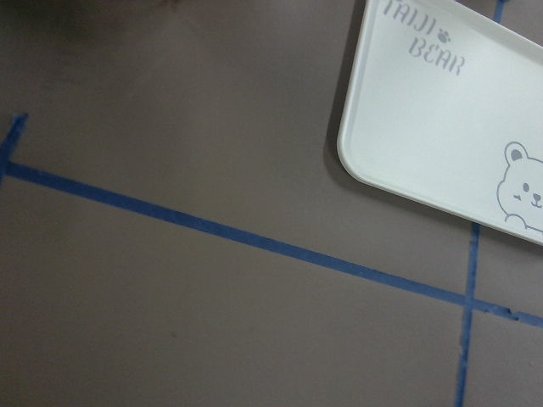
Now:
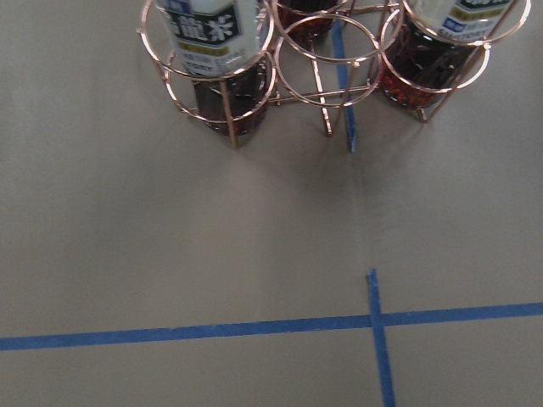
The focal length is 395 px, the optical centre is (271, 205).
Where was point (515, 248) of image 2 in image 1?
[190, 157]
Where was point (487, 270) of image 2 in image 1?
[150, 165]
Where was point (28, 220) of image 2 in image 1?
out of view
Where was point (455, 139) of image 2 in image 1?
[187, 32]
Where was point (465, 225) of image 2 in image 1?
[151, 115]
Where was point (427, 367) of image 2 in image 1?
[28, 232]
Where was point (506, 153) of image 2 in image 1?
[231, 68]
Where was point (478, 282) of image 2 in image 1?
[134, 173]
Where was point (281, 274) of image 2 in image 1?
out of view
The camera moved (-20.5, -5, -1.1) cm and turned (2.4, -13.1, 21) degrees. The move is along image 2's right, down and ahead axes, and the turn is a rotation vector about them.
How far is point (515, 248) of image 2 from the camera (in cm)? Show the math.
Same point in image 1: (190, 157)
Lens distortion: small
With the camera's turn undone = (190, 157) rotated by (-2.4, 13.1, -21) degrees = (271, 190)
Parallax in x = 271 - 515 = -244 px
Pixels from centre = 271 - 271 = 0 px
Depth = (focal length * move right - pixels from centre * move ahead) / parallax = (395 * (-20.5) - 0 * (-1.1)) / (-244) = (-8097.5 - 0) / (-244) = -8097.5 / (-244) = 33.2 cm
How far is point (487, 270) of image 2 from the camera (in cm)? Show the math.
Same point in image 1: (150, 165)
Lens distortion: small
With the camera's turn undone = (150, 165) rotated by (-2.4, 13.1, -21) degrees = (239, 211)
Parallax in x = 239 - 487 = -248 px
Pixels from centre = 239 - 271 = -32 px
Depth = (focal length * move right - pixels from centre * move ahead) / parallax = (395 * (-20.5) - (-32) * (-1.1)) / (-248) = (-8097.5 - 35.2) / (-248) = -8132.7 / (-248) = 32.8 cm
